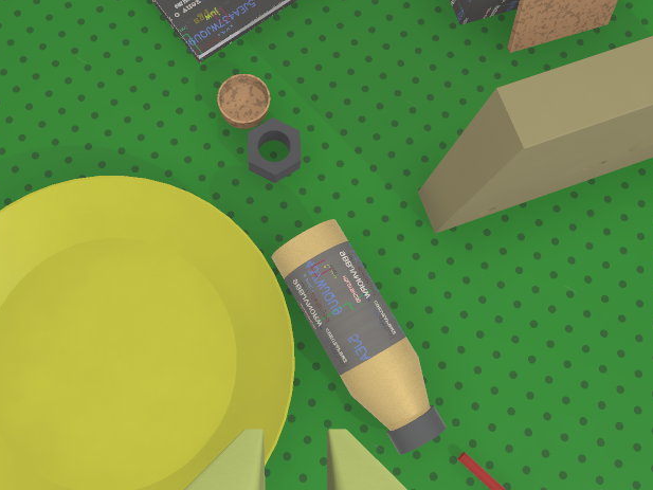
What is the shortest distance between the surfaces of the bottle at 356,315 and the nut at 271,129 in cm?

4.3 centimeters

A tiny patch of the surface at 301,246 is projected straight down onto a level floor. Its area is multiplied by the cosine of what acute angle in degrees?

18 degrees

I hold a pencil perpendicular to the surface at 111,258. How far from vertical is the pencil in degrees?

0 degrees

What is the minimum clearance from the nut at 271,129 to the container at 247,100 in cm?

0.5 centimeters

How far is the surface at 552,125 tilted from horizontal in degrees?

0 degrees

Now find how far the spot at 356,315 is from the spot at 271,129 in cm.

12.8 centimeters

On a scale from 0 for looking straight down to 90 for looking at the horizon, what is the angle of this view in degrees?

13 degrees

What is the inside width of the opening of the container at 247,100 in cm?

3.1 centimeters

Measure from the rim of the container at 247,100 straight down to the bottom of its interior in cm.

1.0 centimeters

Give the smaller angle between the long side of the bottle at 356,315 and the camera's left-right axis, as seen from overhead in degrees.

59 degrees

